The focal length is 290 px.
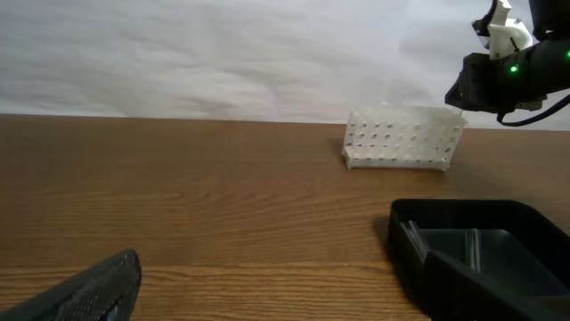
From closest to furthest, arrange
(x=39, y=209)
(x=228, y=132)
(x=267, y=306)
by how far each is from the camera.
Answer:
(x=267, y=306) < (x=39, y=209) < (x=228, y=132)

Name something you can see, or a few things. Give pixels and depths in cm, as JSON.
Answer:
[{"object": "tray", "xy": [405, 235], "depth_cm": 30.5}]

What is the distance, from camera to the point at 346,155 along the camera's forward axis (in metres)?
0.48

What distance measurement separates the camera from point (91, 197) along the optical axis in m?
0.38

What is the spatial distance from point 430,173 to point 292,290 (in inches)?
13.35

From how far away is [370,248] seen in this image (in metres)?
0.33

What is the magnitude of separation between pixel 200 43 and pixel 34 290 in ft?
1.49

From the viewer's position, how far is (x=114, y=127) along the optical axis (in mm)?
570

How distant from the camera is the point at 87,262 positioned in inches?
11.58

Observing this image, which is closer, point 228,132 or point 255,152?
point 255,152

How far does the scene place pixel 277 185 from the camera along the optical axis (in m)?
0.43

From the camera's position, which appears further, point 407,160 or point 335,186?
point 407,160

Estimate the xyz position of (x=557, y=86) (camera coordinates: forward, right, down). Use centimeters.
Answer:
(29.8, 28.9, -7.9)

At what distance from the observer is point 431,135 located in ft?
1.54

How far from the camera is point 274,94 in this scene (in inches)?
24.04

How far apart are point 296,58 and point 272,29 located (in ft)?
0.23

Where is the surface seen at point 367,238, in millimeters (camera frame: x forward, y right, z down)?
(349, 106, 93)

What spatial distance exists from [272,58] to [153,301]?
46.5cm
